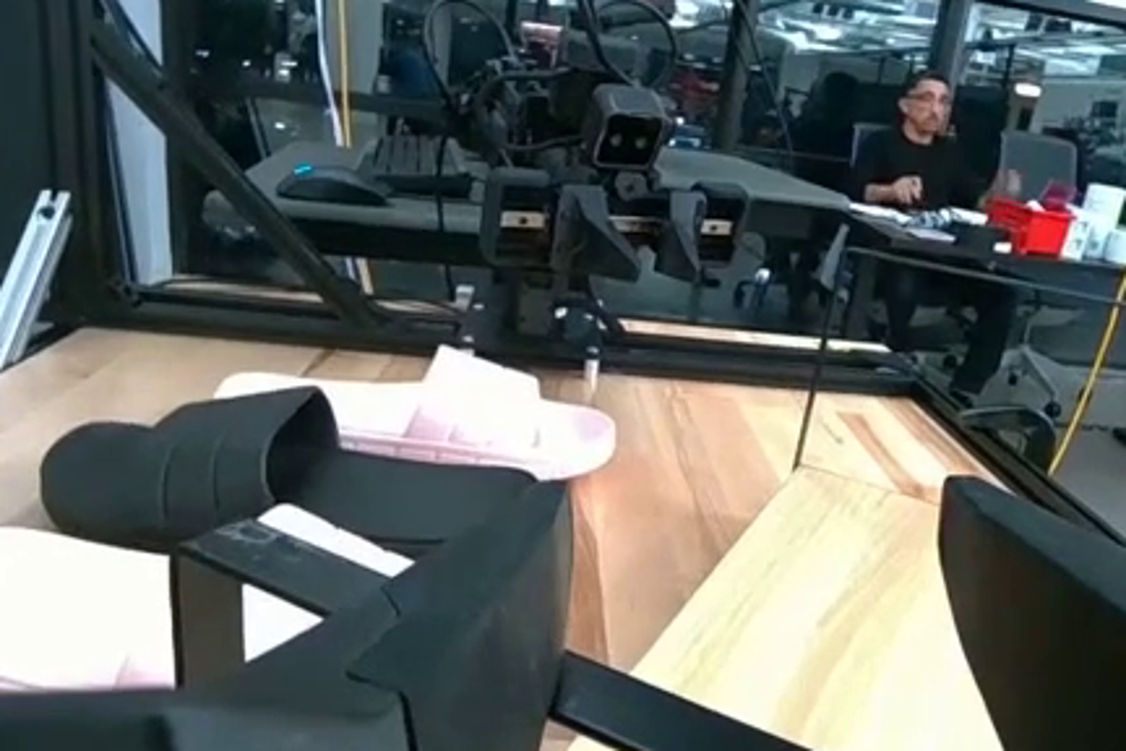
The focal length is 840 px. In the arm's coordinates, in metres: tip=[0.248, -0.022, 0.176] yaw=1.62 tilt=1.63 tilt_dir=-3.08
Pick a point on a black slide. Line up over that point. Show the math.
Black slide: at (147, 486)
Going straight down, the gripper lands: below the image
Gap right in the image ≈ -0.246 m
Gap up in the image ≈ 0.261 m
Image right, in the arm's axes = (cos(yaw), sin(yaw)) = (cos(1.62), sin(1.62)) = (-0.049, 0.999)
Image up, in the arm's axes = (-sin(yaw), cos(yaw)) = (-0.999, -0.049)
Move = gap right × image right + gap up × image up = -0.246 × (-0.049, 0.999) + 0.261 × (-0.999, -0.049) = (-0.249, -0.259) m
Goal = tip + move = (0.248, -0.022) + (-0.249, -0.259) = (-0.001, -0.281) m
Distance to move = √((-0.249)² + (-0.259)²) = 0.359 m
Lined up before the move (within 0.02 m)? 0.359 ≥ 0.02, so no
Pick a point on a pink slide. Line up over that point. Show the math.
Pink slide: at (467, 418)
Going straight down, the gripper lands: below the image
Gap right in the image ≈ -0.124 m
Gap up in the image ≈ 0.380 m
Image right, in the arm's axes = (cos(yaw), sin(yaw)) = (cos(1.62), sin(1.62)) = (-0.049, 0.999)
Image up, in the arm's axes = (-sin(yaw), cos(yaw)) = (-0.999, -0.049)
Move = gap right × image right + gap up × image up = -0.124 × (-0.049, 0.999) + 0.380 × (-0.999, -0.049) = (-0.374, -0.142) m
Goal = tip + move = (0.248, -0.022) + (-0.374, -0.142) = (-0.126, -0.164) m
Distance to move = √((-0.374)² + (-0.142)²) = 0.400 m
Lined up before the move (within 0.02 m)? 0.400 ≥ 0.02, so no
